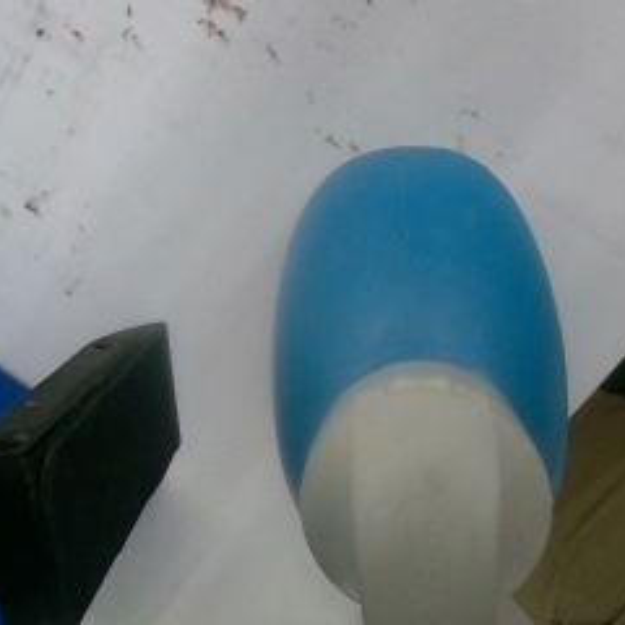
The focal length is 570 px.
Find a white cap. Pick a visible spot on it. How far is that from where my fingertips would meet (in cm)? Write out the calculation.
Where the fingertips would meet: at (408, 346), depth ~ 11.2 cm
White cap: at (423, 488), depth ~ 6.4 cm
Forward = object depth - fingertip depth = 6.4 - 11.2 = -4.8 cm
Right of the fingertips ~ -0.3 cm
Down from the fingertips ~ 1.3 cm
Distance = sqrt(forward**2 + right**2 + down**2) = sqrt((-4.8)**2 + (-0.3)**2 + 1.3**2) = 5.0 cm
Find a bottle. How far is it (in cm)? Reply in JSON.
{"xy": [420, 386], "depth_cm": 7.2}
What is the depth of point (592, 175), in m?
0.238
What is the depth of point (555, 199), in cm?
24.1
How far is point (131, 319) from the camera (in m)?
0.268
